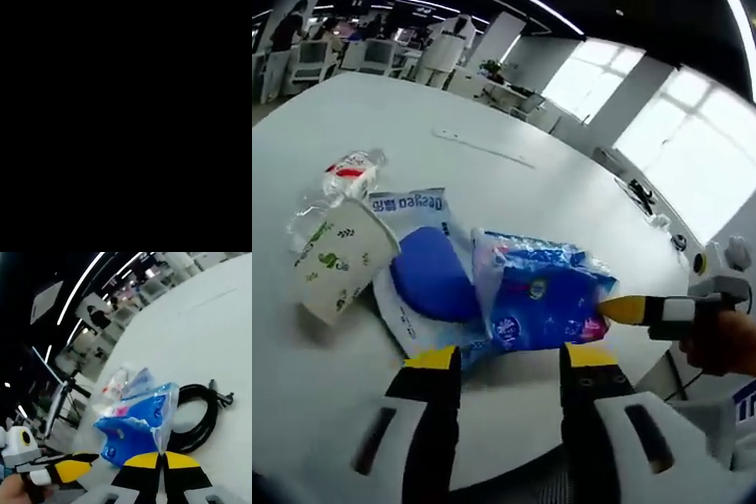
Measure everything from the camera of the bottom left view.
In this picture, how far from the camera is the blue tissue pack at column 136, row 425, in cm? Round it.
Roughly 13 centimeters
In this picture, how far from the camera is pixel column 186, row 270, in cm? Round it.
Roughly 187 centimeters
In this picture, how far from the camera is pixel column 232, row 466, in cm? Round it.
Roughly 10 centimeters
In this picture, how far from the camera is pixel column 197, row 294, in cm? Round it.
Roughly 44 centimeters
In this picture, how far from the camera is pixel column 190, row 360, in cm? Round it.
Roughly 25 centimeters
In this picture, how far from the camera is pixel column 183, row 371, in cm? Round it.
Roughly 25 centimeters
